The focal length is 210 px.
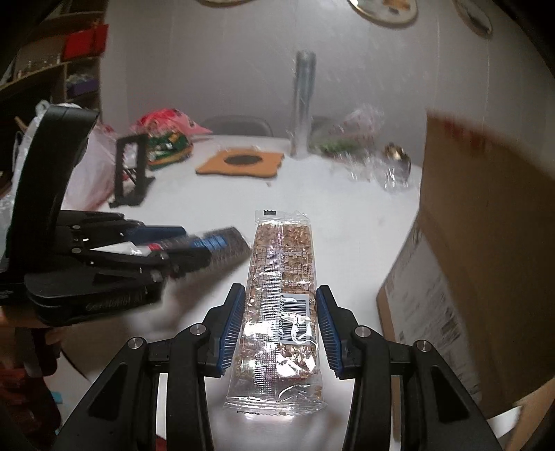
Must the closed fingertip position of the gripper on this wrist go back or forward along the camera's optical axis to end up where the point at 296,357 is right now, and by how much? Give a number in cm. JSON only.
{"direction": "back", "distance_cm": 3.4}

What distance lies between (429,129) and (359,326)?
4.94 inches

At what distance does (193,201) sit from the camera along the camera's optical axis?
0.344m

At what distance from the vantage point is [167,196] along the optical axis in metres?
0.358

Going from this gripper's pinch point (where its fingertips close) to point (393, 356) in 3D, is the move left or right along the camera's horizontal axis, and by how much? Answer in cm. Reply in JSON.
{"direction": "right", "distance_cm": 4.5}

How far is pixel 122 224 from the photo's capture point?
5.75 inches

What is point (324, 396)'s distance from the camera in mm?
126

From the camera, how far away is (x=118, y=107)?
1029 mm

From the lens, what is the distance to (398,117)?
35.03 inches

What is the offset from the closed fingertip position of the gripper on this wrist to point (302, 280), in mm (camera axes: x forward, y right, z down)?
(0, 15, -9)

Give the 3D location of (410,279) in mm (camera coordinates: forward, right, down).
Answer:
(138, 102, 33)

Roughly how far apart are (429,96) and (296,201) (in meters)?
1.136

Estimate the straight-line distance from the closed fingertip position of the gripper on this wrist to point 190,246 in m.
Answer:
0.079

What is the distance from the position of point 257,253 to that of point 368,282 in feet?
0.471

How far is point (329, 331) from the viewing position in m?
0.086

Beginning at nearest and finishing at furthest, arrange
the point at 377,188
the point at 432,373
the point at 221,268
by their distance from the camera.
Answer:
1. the point at 432,373
2. the point at 221,268
3. the point at 377,188

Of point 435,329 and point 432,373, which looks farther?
point 435,329

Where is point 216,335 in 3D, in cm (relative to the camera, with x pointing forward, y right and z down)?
(7.6, -2.4, 4.0)

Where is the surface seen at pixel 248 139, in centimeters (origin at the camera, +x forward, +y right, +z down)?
(71.8, -10.2, -35.0)

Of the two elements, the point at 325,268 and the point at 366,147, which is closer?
the point at 325,268

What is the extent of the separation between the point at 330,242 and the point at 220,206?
180 millimetres

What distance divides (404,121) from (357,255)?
3.562ft

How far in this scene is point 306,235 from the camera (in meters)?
0.162

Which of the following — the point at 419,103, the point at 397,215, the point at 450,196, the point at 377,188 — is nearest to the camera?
the point at 450,196

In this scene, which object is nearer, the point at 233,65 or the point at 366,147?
the point at 366,147

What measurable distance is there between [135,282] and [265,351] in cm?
7.6

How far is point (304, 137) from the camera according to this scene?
0.517 metres
